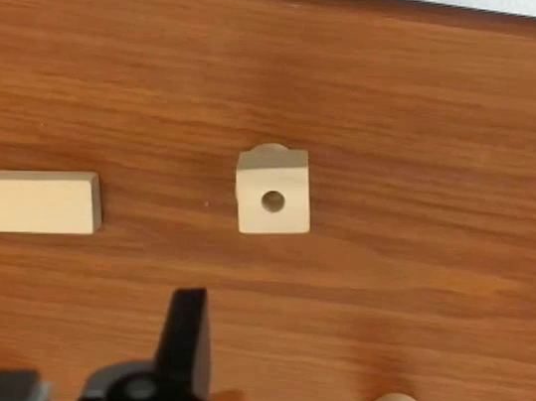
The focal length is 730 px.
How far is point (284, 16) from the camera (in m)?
0.33
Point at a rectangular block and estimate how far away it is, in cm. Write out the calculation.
Location: (28, 201)
Edges: (35, 232), (36, 170)
Size in pixels = √((36 − 35)² + (232 − 170)²) = 62 px
True size ≈ 3.1 cm
Depth = focal length × true size ÷ size in pixels = 730 × 3.1 ÷ 62 = 36.5 cm
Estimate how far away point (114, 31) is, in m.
0.34
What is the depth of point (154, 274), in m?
0.39
